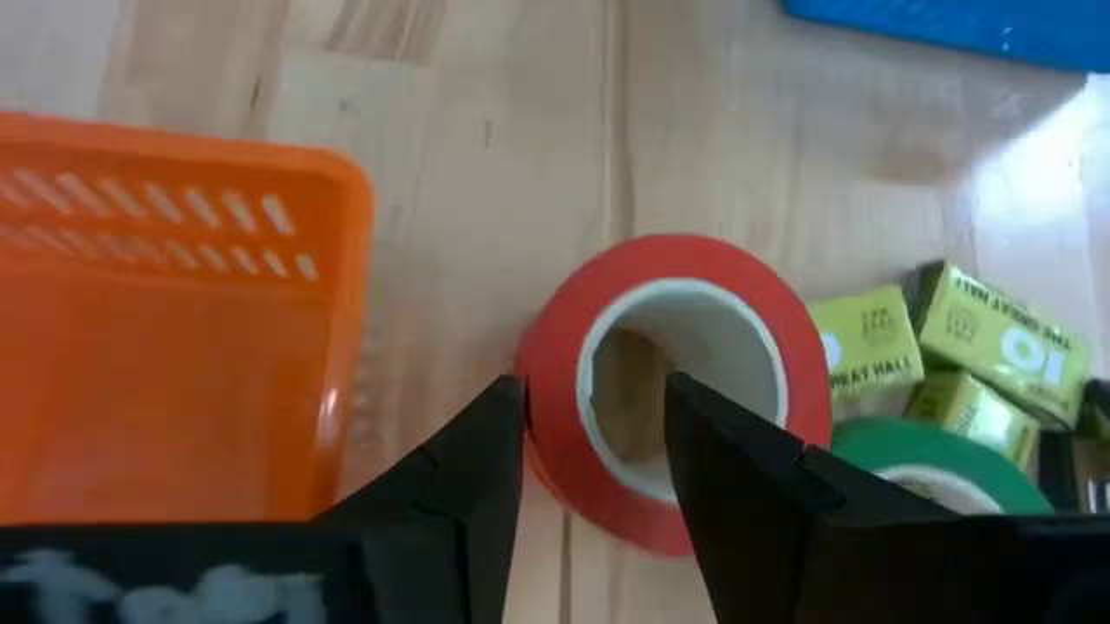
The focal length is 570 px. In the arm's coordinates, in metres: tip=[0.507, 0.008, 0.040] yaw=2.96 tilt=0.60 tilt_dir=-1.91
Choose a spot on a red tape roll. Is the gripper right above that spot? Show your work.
Red tape roll: pixel (590, 299)
Spot straight below the gripper: (608, 408)
Offset right in the picture ≈ -0.005 m
Offset up in the picture ≈ 0.019 m
Picture right, in the arm's axes = (cos(yaw), sin(yaw)) = (cos(2.96), sin(2.96)) = (-0.984, 0.181)
Picture up, in the arm's axes = (-sin(yaw), cos(yaw)) = (-0.181, -0.984)
Move = offset right × picture right + offset up × picture up = -0.005 × (-0.984, 0.181) + 0.019 × (-0.181, -0.984) = (0.001, -0.020) m
Goal = tip + move = (0.507, 0.008) + (0.001, -0.020) = (0.508, -0.012) m
Length of the move = √(0.001² + (-0.020)²) = 0.02002 m
Lined up (within 0.02 m)? 0.02002 ≥ 0.02, so no
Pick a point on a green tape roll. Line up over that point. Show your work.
Green tape roll: pixel (937, 458)
Spot straight below the gripper: (608, 408)
Offset right in the picture ≈ 0.088 m
Offset up in the picture ≈ -0.010 m
Picture right, in the arm's axes = (cos(yaw), sin(yaw)) = (cos(2.96), sin(2.96)) = (-0.984, 0.181)
Picture up, in the arm's axes = (-sin(yaw), cos(yaw)) = (-0.181, -0.984)
Move = offset right × picture right + offset up × picture up = 0.088 × (-0.984, 0.181) + (-0.010) × (-0.181, -0.984) = (-0.085, 0.026) m
Goal = tip + move = (0.507, 0.008) + (-0.085, 0.026) = (0.422, 0.034) m
Length of the move = √((-0.085)² + 0.026²) = 0.089 m
Lined up to begin with (within 0.02 m)? 0.089 ≥ 0.02, so no
